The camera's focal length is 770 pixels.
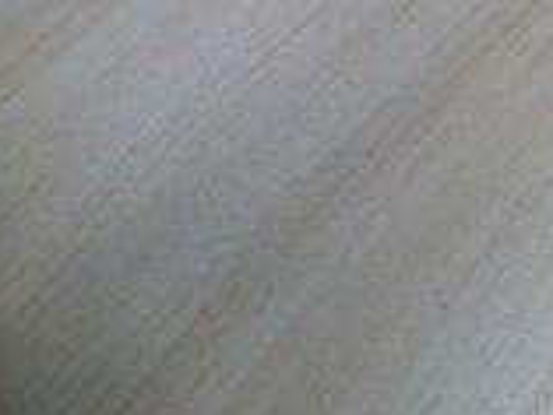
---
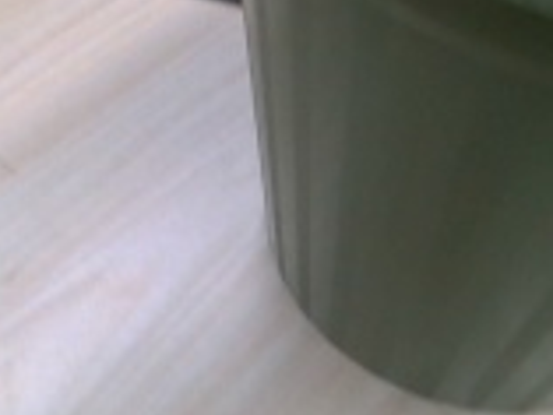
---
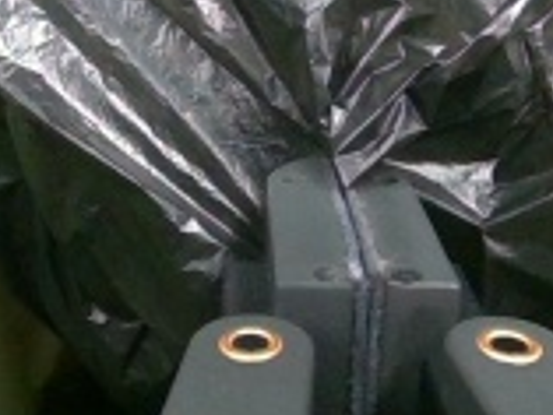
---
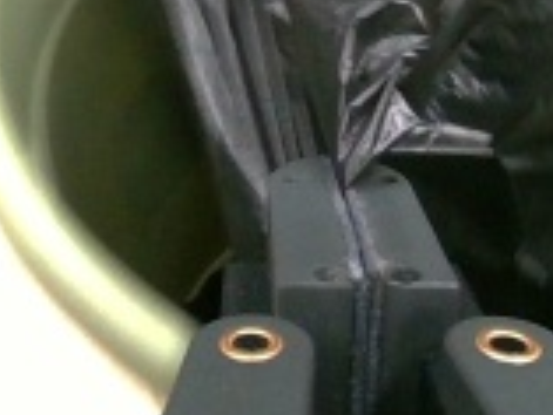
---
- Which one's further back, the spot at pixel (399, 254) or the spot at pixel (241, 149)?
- The spot at pixel (241, 149).
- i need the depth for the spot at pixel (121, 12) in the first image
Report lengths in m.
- Around 0.118 meters.
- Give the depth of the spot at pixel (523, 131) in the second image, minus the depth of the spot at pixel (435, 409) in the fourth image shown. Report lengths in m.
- 0.058 meters.
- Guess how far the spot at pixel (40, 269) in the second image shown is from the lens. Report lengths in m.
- Around 0.289 meters.
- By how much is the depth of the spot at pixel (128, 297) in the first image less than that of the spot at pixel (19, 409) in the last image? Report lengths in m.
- 0.197 meters.
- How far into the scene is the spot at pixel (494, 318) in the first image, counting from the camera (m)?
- Around 0.100 meters.
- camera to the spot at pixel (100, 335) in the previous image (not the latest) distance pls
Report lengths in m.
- Around 0.140 meters.
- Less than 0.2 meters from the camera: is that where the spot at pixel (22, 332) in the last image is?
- No.
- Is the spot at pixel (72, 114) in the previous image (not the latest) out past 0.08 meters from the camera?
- Yes.
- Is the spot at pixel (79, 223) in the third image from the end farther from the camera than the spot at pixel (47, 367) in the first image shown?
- Yes.
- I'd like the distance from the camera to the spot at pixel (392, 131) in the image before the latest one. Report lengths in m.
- Around 0.115 meters.
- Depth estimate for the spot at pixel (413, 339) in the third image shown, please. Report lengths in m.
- Around 0.083 meters.
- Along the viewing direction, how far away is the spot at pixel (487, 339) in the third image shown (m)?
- Around 0.076 meters.
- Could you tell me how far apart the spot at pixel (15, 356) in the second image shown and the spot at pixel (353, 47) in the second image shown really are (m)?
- Around 0.182 meters.
